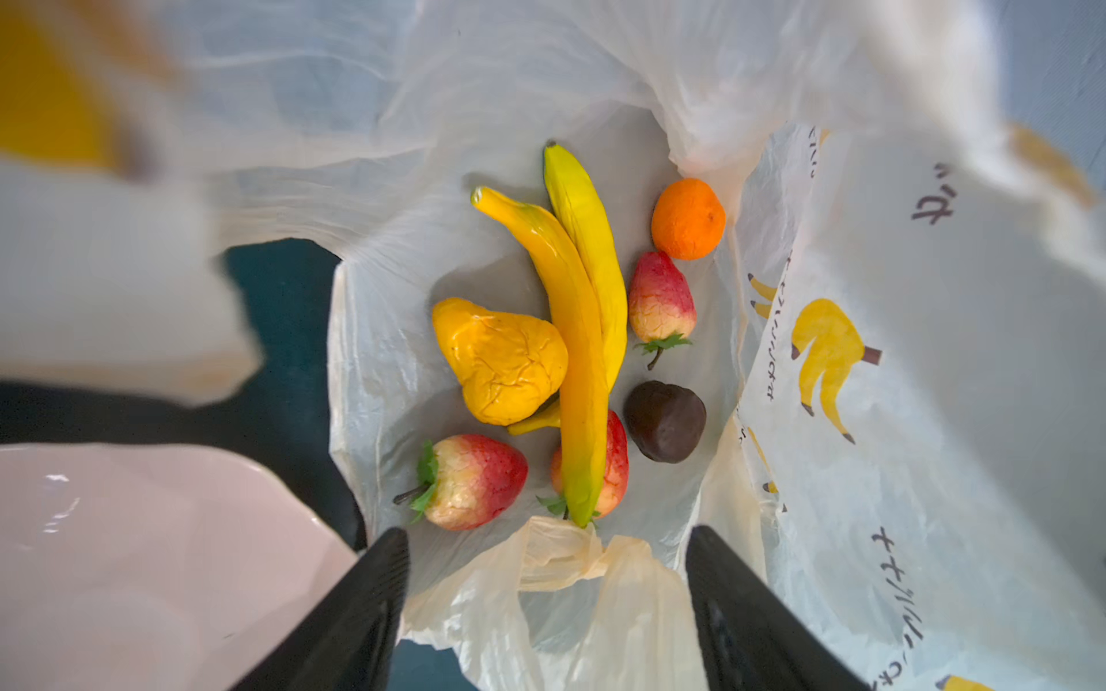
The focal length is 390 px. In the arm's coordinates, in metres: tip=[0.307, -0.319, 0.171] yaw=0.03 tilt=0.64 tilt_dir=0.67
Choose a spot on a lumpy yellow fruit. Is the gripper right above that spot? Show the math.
Lumpy yellow fruit: at (500, 359)
Going straight down, the gripper lands at: (407, 405)
Offset right in the image ≈ 0.041 m
Offset up in the image ≈ 0.028 m
Image right, in the arm's axes = (cos(yaw), sin(yaw)) = (cos(0.03), sin(0.03)) = (1.000, 0.030)
Image up, in the arm's axes = (-sin(yaw), cos(yaw)) = (-0.030, 1.000)
Move = offset right × image right + offset up × image up = 0.041 × (1.000, 0.030) + 0.028 × (-0.030, 1.000) = (0.040, 0.029) m
Goal = tip + move = (0.307, -0.319) + (0.040, 0.029) = (0.347, -0.290) m
Length of the move = √(0.040² + 0.029²) = 0.049 m
Lined up (within 0.02 m)? 0.049 ≥ 0.02, so no
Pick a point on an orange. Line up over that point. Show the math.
Orange: at (689, 217)
Going straight down, the gripper lands at: (407, 405)
Offset right in the image ≈ 0.196 m
Offset up in the image ≈ 0.113 m
Image right, in the arm's axes = (cos(yaw), sin(yaw)) = (cos(0.03), sin(0.03)) = (1.000, 0.030)
Image up, in the arm's axes = (-sin(yaw), cos(yaw)) = (-0.030, 1.000)
Move = offset right × image right + offset up × image up = 0.196 × (1.000, 0.030) + 0.113 × (-0.030, 1.000) = (0.193, 0.119) m
Goal = tip + move = (0.307, -0.319) + (0.193, 0.119) = (0.500, -0.200) m
Length of the move = √(0.193² + 0.119²) = 0.227 m
Lined up before moving (within 0.02 m)? 0.227 ≥ 0.02, so no
